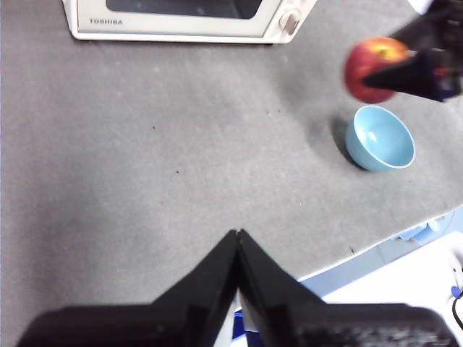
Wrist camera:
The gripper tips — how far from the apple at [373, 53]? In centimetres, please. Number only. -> 33
